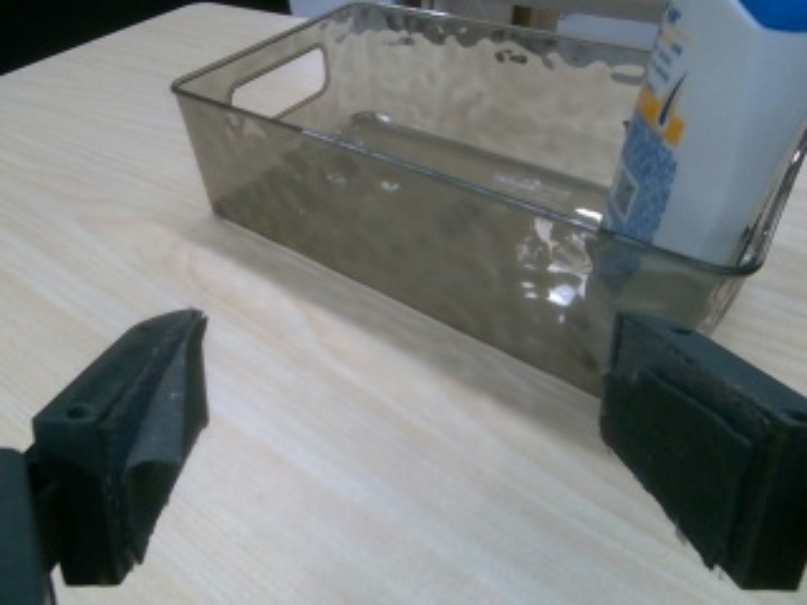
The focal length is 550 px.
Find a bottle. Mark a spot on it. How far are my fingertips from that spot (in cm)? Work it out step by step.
Where the fingertips would meet: at (395, 344), depth ≈ 11.2 cm
Bottle: at (745, 54), depth ≈ 12.8 cm
Ahead = object depth - fingertip depth = 12.8 - 11.2 = 1.6 cm
Right of the fingertips ≈ 8.4 cm
Down from the fingertips ≈ -6.7 cm
Distance = √(ahead² + right² + down²) = √(1.6² + 8.4² + (-6.7)²) = 10.9 cm
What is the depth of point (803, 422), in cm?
6.4
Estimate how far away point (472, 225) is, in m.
0.198
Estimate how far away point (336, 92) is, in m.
0.367
